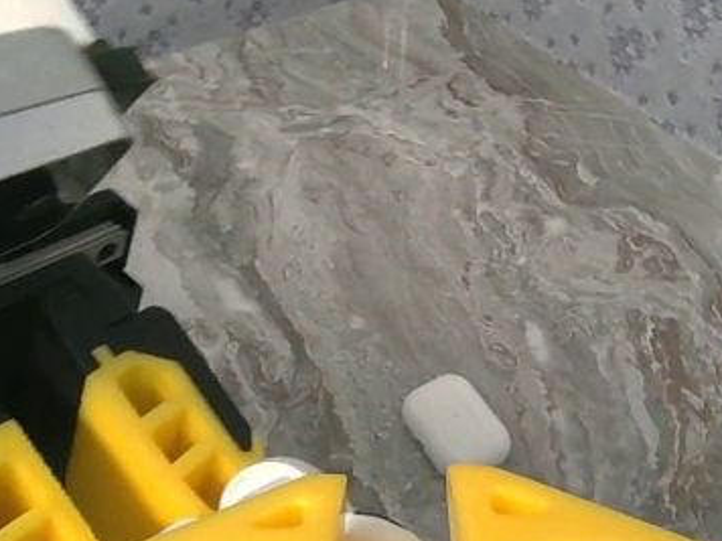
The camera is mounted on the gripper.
Report the point-to-point distance between point (420, 454) and point (359, 41). [inches] -> 17.4
Distance of point (211, 126) from the lens, in inches? -> 25.5
Estimate the camera's range to point (98, 290). [inches] -> 7.0
Find the distance between point (372, 86) and the camera. [inches] -> 27.4
